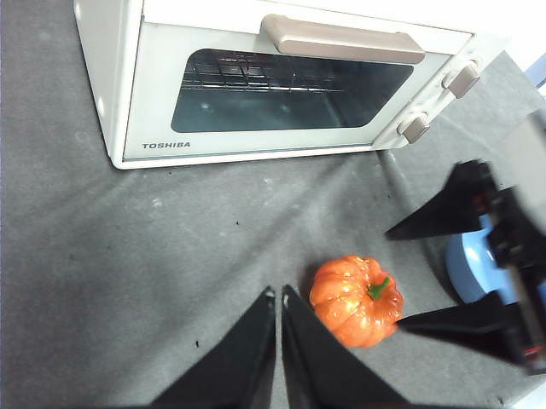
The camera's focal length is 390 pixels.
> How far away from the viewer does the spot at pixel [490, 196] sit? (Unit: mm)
298 mm
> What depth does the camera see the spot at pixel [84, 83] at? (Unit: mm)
397 mm
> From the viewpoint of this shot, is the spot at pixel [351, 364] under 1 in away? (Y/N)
N
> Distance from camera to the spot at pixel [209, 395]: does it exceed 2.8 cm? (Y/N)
Y
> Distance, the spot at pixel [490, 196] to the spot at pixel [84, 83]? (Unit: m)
0.391 m
